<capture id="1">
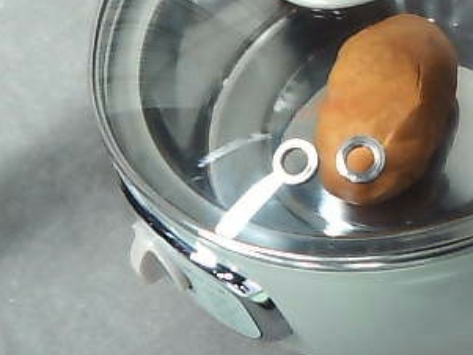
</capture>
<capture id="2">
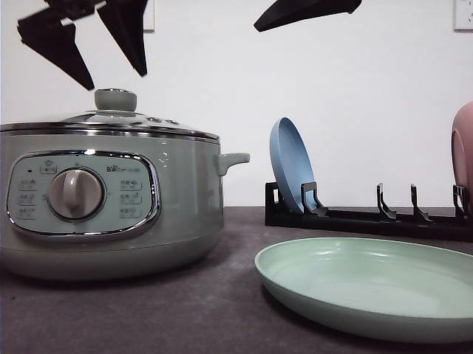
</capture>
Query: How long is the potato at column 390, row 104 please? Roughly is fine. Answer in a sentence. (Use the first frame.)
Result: Measured end to end, the potato at column 390, row 104 is approximately 4 inches.
